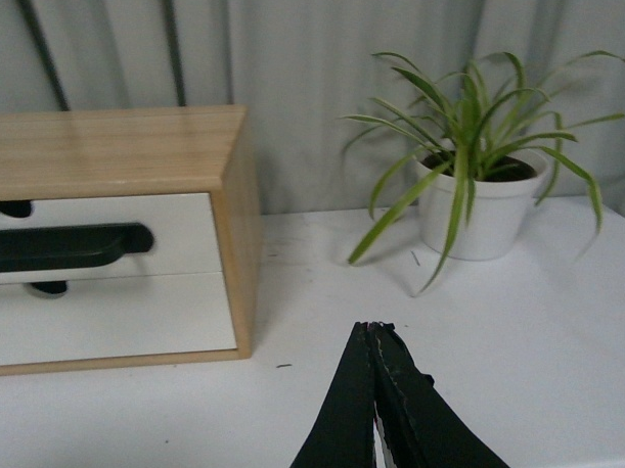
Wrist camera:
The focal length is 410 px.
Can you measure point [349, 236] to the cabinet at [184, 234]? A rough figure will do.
35 cm
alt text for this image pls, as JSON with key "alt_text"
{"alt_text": "Wrist camera view of a white tabletop with a small wood and white cabinet on the left, a potted plant on the right, and a dark gripper in the foreground."}
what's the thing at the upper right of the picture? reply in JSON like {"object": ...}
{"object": "potted plant"}
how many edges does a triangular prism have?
9 edges
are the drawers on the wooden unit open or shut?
They look shut.
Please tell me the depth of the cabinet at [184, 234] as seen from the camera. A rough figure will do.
About 35 cm from the camera.
